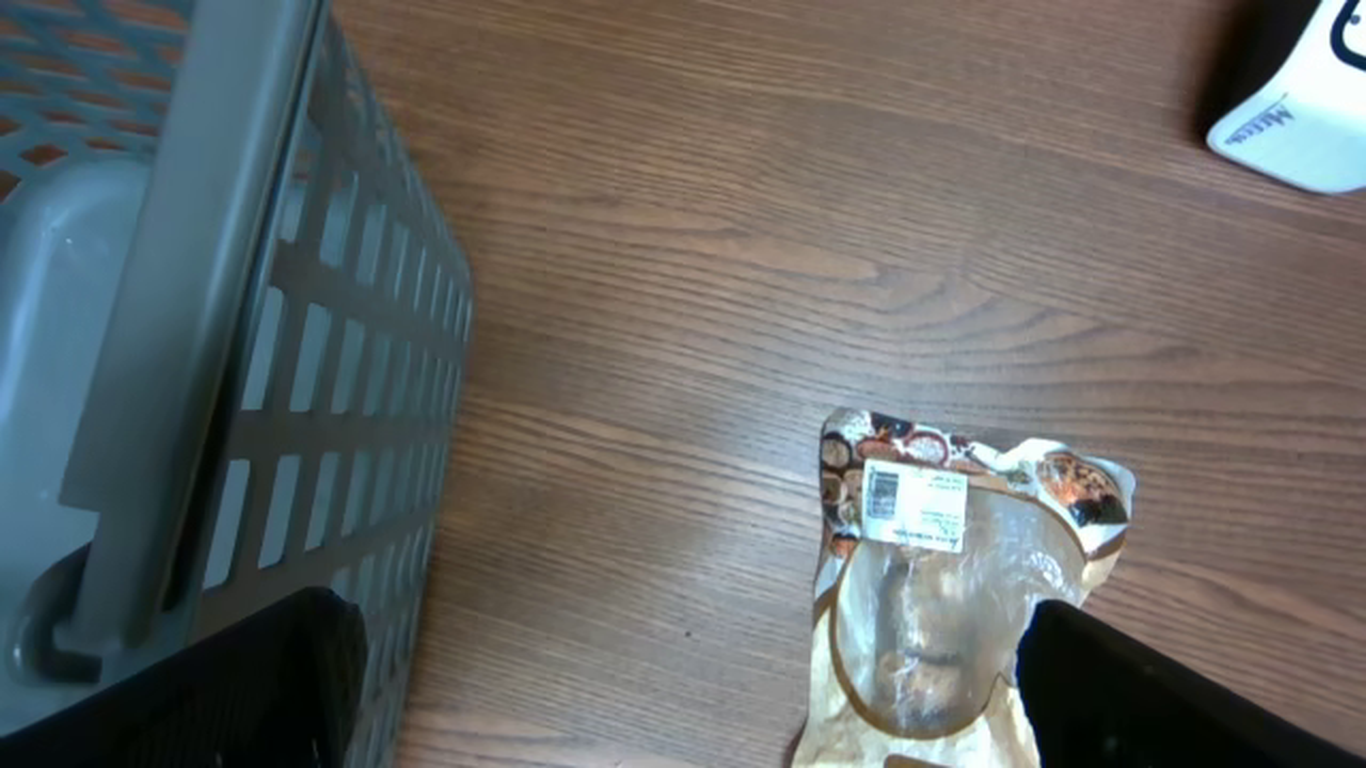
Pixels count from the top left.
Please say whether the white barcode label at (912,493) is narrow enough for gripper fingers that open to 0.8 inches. No.
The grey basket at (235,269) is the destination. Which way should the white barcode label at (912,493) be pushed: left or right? Left.
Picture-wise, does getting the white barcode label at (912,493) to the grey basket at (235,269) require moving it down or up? Up.
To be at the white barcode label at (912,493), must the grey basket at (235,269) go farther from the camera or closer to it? Farther.
